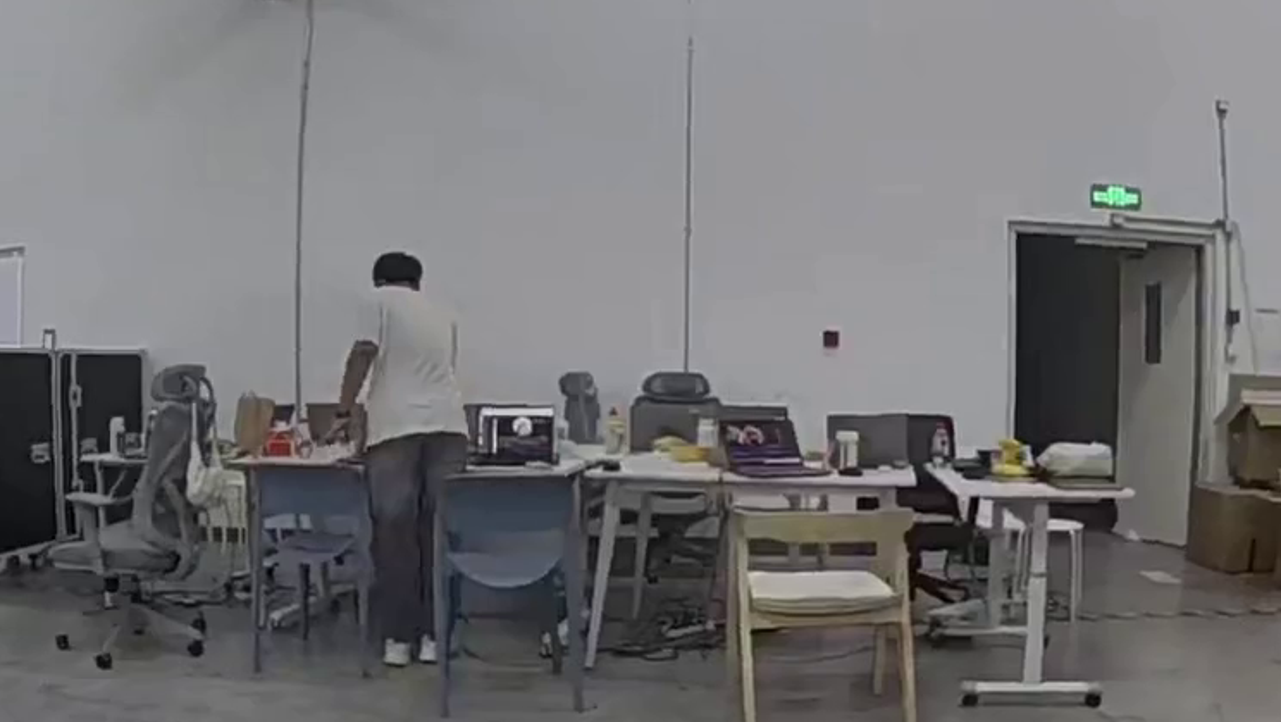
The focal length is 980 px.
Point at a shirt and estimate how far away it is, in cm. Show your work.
Pixel: (412, 388)
Endpoints: (404, 288), (417, 432)
Apparent size = sqrt((417 - 404)**2 + (432 - 288)**2) = 145 px
Real size ~ 55.5 cm
Depth = focal length * real size / apparent size = 980 * 55.5 / 145 = 375.1 cm
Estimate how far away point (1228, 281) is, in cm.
597.7
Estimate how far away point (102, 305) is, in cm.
594.7
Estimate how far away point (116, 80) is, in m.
5.800
